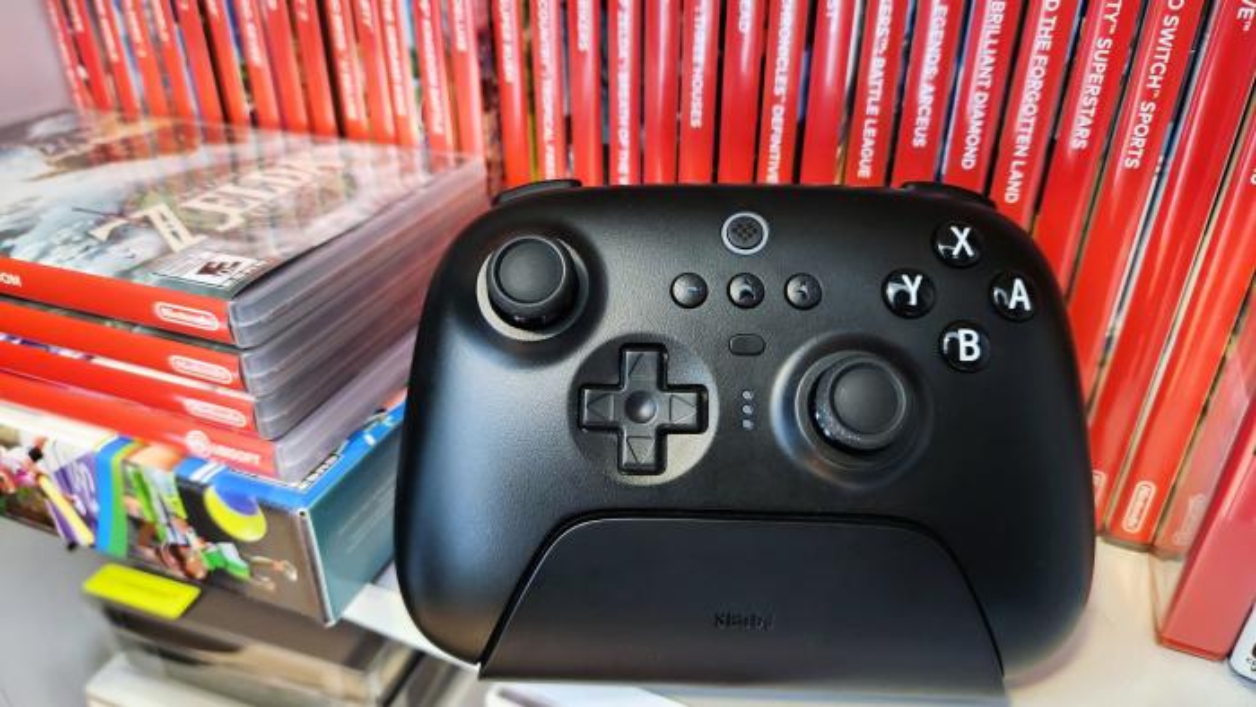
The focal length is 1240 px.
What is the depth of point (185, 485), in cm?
31.8
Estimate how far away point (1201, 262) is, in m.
0.303
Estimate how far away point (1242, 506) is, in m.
0.279
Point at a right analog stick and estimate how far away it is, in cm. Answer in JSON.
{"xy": [860, 404], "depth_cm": 26.6}
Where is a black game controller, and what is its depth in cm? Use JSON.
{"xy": [747, 442], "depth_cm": 27.3}
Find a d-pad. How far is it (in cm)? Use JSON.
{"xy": [643, 410], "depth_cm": 27.4}
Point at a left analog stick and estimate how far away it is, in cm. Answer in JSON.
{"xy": [532, 280], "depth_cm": 26.6}
